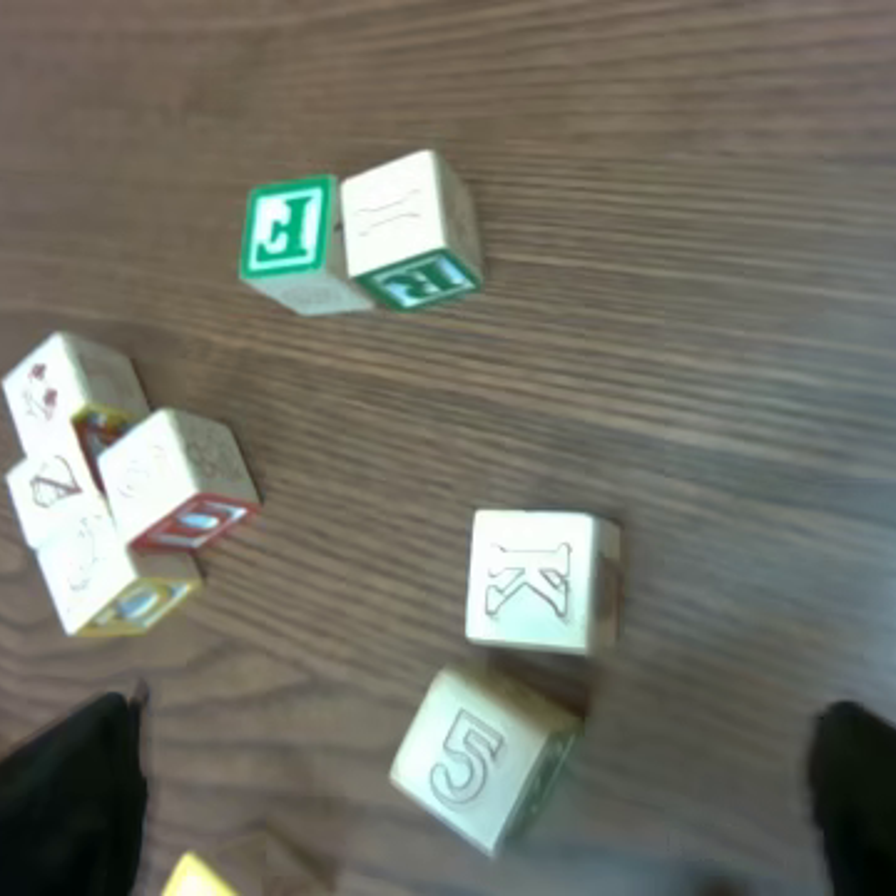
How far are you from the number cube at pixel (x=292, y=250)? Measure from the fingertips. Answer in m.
About 0.175m
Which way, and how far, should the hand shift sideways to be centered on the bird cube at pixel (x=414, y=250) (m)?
0.023m to the left
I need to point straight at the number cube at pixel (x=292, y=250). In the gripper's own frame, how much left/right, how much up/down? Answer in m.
0.060m to the left / 0.026m up
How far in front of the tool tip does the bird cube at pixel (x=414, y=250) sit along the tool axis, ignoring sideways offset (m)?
About 0.146m
